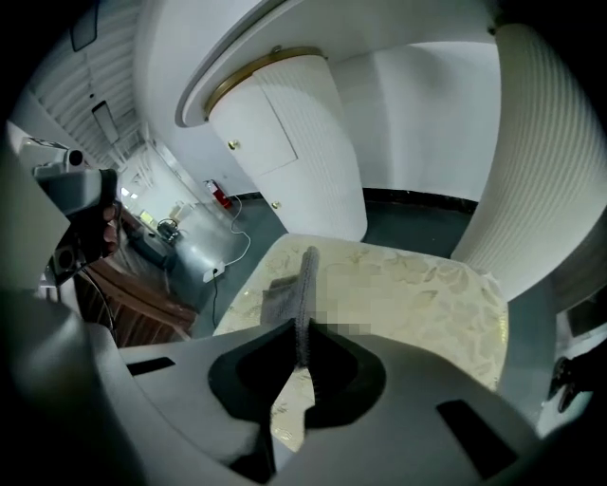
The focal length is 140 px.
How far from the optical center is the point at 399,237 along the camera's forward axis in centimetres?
61.1

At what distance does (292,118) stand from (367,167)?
1.904 feet

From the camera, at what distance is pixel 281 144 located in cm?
30.7

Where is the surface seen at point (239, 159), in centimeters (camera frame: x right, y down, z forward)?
(-19.1, -26.2, 37.4)

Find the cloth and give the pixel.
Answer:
(305, 275)

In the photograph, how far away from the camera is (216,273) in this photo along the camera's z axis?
0.991 meters

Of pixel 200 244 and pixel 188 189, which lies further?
pixel 188 189

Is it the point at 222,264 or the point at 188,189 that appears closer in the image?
the point at 222,264

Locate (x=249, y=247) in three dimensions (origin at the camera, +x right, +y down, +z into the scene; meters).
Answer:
(-0.406, 0.008, 1.059)

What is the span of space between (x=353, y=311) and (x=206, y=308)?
3.493 feet

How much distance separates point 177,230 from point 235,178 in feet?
7.821

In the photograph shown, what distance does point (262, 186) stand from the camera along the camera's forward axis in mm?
443

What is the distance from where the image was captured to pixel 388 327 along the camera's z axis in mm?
106

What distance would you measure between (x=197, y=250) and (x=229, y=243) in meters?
0.596

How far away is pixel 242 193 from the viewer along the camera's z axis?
1616 mm

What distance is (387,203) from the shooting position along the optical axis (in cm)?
76.6

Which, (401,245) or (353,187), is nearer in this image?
(353,187)

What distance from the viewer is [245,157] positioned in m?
0.350
